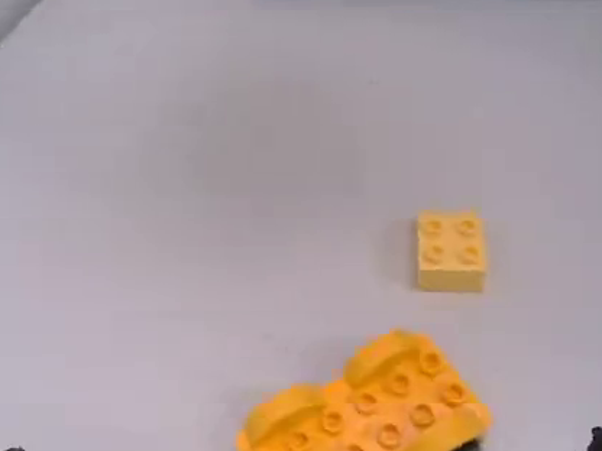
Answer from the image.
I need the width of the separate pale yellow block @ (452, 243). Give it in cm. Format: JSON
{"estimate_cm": 3.2}

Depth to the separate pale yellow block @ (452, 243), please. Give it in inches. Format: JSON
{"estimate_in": 10.9}

